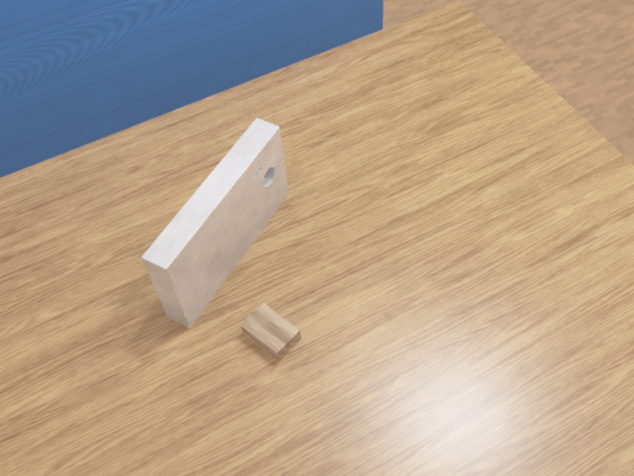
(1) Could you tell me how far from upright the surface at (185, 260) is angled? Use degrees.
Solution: 0°
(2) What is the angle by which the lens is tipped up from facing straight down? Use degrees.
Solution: 36°
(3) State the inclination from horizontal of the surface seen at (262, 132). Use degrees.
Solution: 0°
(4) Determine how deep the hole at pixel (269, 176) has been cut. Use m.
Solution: 0.010 metres
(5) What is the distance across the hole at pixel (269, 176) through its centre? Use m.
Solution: 0.025 metres
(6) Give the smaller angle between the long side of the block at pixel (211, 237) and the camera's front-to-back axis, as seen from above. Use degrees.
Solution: 34°
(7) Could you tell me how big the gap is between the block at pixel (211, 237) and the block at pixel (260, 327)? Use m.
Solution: 0.057 metres
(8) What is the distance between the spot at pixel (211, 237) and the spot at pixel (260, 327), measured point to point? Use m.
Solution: 0.113 metres
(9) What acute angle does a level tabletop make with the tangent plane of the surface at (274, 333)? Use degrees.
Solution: 0°
